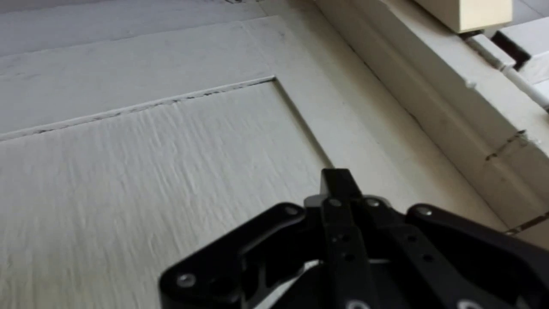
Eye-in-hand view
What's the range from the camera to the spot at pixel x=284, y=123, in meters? around 0.296 m
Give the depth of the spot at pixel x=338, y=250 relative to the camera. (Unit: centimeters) around 9.1 cm
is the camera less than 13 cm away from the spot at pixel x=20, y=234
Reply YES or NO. NO
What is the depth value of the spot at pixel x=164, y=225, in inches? around 8.9 in
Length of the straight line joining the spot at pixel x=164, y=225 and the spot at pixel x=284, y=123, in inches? around 5.4 in
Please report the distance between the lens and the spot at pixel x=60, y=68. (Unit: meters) around 0.298 m
